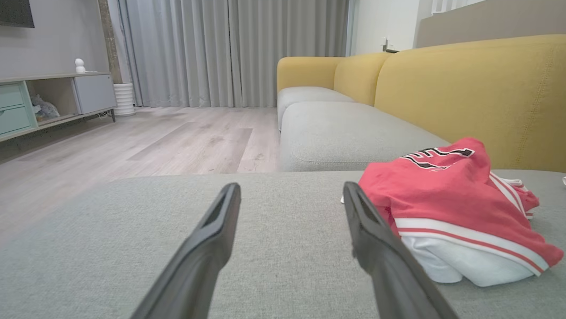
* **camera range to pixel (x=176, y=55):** 142 in
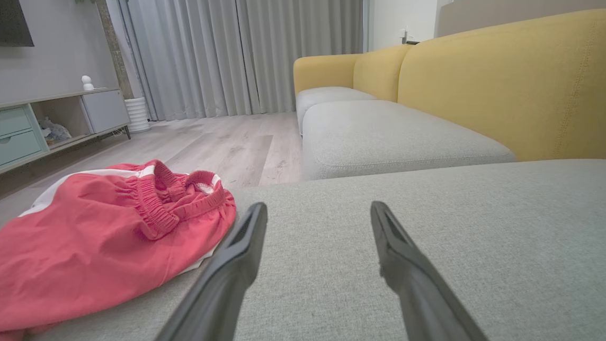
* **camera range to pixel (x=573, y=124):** 23 in
